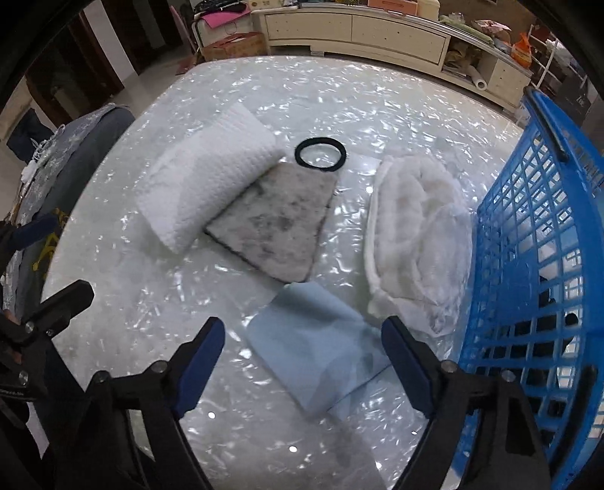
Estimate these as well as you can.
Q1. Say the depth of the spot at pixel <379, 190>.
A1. 17.4cm

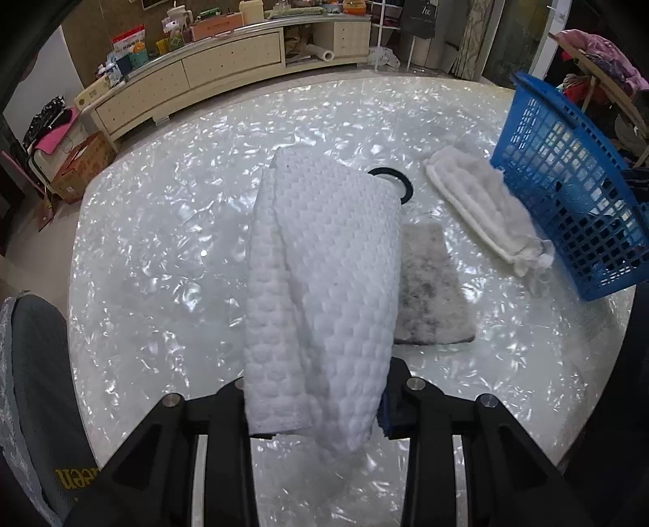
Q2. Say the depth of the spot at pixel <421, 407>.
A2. 6.6cm

